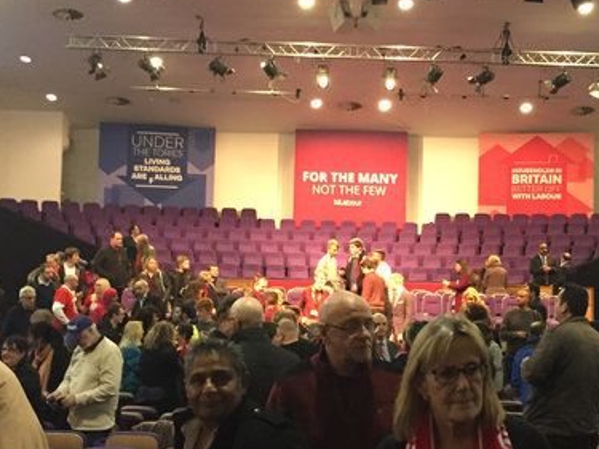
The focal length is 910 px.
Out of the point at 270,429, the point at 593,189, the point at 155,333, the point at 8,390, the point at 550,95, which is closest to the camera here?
the point at 270,429

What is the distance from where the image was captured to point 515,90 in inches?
599

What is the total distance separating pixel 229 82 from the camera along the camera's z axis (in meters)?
15.6

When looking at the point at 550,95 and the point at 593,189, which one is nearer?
the point at 550,95

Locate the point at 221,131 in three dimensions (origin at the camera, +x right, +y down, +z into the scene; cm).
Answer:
(-163, -195, 1911)

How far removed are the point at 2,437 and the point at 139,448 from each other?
3.67 feet

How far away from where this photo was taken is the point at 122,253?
41.7 ft

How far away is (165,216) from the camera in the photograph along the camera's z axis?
17.0m

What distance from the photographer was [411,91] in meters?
15.6

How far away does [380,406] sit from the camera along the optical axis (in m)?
2.63

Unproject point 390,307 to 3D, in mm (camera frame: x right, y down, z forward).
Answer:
(1193, 1084, 11799)

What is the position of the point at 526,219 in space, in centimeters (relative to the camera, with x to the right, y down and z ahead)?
(420, -9, 1654)

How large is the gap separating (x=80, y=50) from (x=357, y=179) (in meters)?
6.59

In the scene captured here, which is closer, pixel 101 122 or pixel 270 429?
pixel 270 429

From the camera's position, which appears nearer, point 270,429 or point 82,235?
point 270,429

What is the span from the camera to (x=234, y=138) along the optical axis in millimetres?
19147

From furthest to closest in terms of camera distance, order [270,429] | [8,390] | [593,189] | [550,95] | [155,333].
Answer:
[593,189]
[550,95]
[155,333]
[8,390]
[270,429]

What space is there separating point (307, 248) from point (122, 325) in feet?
25.0

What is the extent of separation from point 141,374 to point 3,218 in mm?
8785

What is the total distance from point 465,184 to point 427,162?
3.05 ft

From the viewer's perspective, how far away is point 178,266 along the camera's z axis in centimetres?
1445

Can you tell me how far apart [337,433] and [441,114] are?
49.2 feet

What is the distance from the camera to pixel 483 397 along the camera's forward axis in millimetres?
1771
